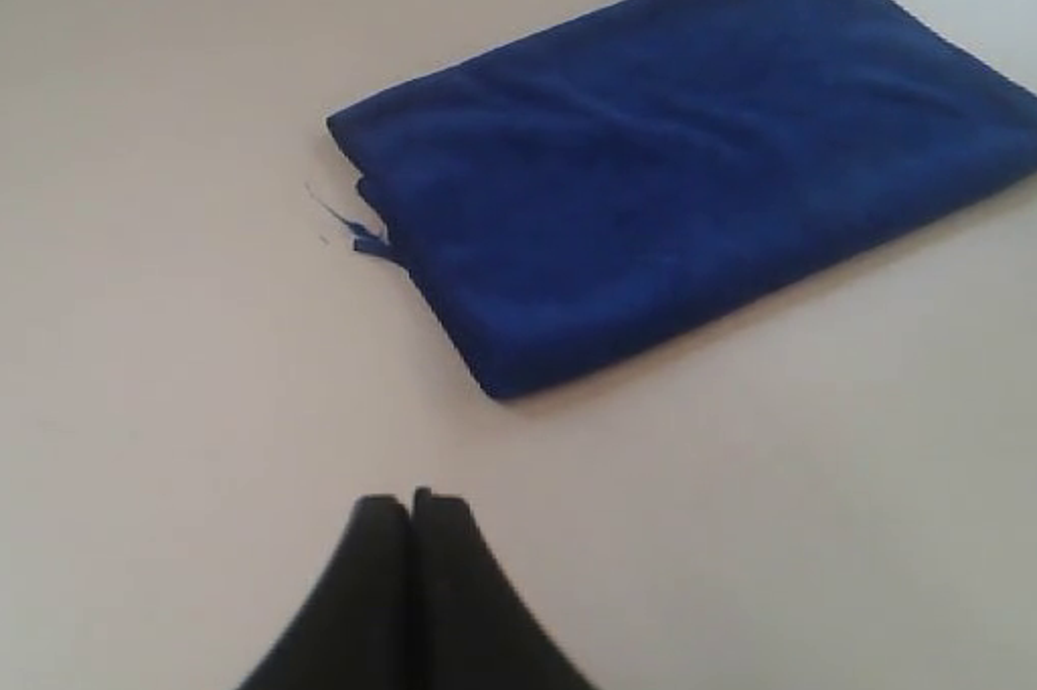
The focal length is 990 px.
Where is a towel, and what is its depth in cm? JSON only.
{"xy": [594, 187], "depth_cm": 44.7}
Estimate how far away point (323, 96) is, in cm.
51.7
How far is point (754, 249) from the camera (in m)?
0.414
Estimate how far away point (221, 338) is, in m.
0.423
